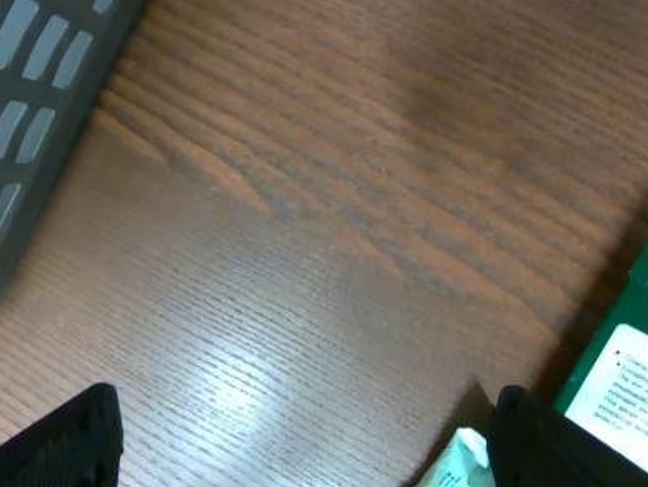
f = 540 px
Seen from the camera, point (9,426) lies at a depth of 0.297 meters.
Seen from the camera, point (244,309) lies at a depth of 0.277 meters.
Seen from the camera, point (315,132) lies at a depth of 0.267 meters.
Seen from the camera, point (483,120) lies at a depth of 0.258 meters.
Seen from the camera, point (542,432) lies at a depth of 0.078 meters.
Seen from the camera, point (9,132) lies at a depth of 0.206 meters.
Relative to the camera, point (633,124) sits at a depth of 0.251 meters.
